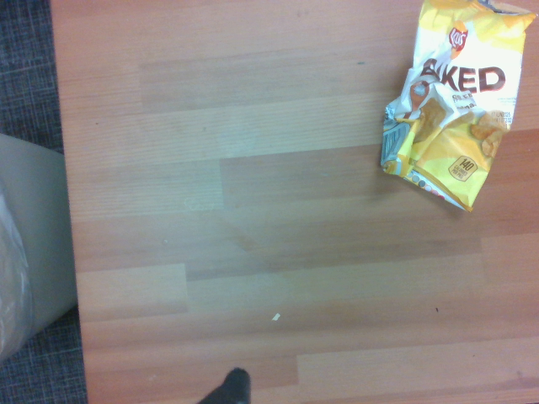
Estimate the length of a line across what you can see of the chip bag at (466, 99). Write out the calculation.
Actual size ~ 8.9 cm
Edge pixels: (406, 78), (513, 116)
Size in pixels = sqrt((513 - 406)**2 + (116 - 78)**2) = 114 px
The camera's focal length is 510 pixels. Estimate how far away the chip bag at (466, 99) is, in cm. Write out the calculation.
Distance from the camera = focal length * actual size / size in pixels = 510 * 8.9 / 114 = 39.8 cm
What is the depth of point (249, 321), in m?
0.434
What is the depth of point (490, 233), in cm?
43.0
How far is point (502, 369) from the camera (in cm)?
42.9
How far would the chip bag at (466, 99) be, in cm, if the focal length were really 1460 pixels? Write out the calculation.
Distance from the camera = focal length * actual size / size in pixels = 1460 * 8.9 / 114 = 114.0 cm
